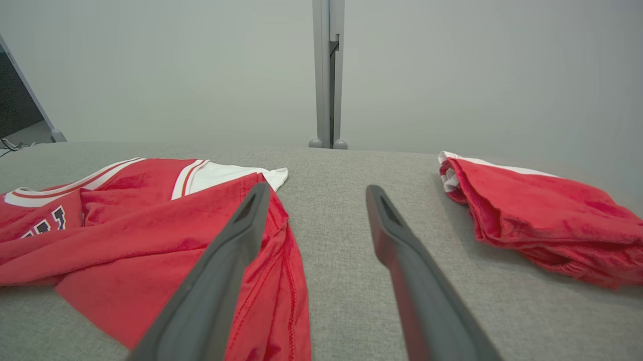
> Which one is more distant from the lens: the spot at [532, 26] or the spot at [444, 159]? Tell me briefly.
The farther one is the spot at [532, 26].
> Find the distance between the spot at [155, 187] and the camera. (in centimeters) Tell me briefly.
27.5 centimeters from the camera.
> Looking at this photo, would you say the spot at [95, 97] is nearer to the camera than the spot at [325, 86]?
no
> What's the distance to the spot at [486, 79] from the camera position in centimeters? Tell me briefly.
Looks like 54.1 centimeters.
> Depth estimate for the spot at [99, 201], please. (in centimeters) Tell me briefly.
Its depth is about 25.4 centimeters.
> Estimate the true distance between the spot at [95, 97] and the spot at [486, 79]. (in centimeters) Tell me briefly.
It comes to 110.5 centimeters.
